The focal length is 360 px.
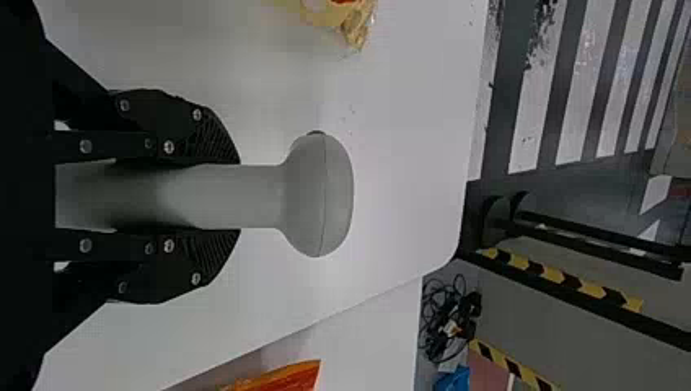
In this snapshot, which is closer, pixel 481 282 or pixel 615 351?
pixel 615 351

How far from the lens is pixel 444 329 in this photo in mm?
2004

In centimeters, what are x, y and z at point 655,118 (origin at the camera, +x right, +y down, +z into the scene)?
(377.1, -94.0, 434.0)

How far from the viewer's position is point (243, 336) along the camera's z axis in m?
0.318

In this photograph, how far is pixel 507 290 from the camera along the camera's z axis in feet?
6.968

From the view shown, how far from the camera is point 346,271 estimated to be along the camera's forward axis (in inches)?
15.04

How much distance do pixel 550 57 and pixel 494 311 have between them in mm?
1624

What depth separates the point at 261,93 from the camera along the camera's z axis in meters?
0.275

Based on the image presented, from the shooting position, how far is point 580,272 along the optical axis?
6.318 ft

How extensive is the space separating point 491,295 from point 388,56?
2170mm

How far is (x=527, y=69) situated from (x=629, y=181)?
3.296m

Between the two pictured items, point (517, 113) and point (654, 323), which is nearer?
point (654, 323)

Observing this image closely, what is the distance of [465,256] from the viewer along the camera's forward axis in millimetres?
1431

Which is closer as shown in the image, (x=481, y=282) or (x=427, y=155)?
(x=427, y=155)

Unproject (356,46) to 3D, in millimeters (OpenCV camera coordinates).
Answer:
(4, -129, 307)

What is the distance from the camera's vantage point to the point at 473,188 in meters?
1.971

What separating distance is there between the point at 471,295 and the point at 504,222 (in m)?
0.496
